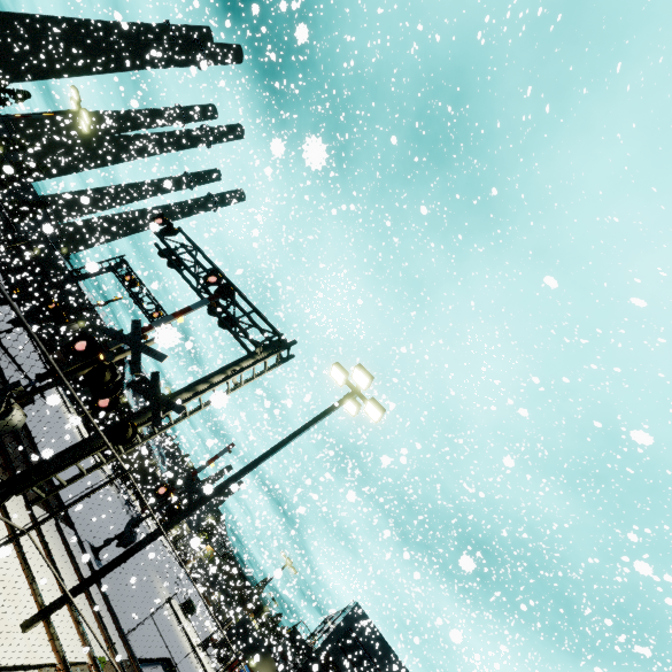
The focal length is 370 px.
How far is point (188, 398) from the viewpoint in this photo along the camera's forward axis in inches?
419

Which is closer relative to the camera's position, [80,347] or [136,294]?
[80,347]

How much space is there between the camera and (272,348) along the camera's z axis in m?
12.7

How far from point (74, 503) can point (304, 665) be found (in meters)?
45.5

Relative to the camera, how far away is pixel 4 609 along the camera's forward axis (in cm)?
718

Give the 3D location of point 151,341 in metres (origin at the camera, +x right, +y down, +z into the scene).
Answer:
(-5.28, 0.18, 10.44)

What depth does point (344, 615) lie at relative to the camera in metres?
45.4

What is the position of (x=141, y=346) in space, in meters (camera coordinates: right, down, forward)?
(-5.40, 0.31, 10.17)

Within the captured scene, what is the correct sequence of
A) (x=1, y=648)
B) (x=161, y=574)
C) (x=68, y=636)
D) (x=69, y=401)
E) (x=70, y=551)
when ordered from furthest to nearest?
(x=69, y=401)
(x=161, y=574)
(x=70, y=551)
(x=68, y=636)
(x=1, y=648)

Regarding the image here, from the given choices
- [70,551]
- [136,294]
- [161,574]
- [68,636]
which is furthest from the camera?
[161,574]

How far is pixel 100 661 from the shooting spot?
10.2m

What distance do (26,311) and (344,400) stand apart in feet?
192

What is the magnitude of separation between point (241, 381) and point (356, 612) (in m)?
43.4

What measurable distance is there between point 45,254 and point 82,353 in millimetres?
64957

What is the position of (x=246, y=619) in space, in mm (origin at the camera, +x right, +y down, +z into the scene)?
(-11525, 36295, 46176)

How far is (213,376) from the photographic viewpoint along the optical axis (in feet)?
37.7

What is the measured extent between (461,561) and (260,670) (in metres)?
56.2

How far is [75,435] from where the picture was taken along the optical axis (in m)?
35.0

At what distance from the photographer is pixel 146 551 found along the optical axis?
3726 cm

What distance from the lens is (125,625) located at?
14522mm

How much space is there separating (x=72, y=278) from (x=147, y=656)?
2258cm

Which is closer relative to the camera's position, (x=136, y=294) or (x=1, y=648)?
(x=1, y=648)

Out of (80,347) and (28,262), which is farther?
(28,262)
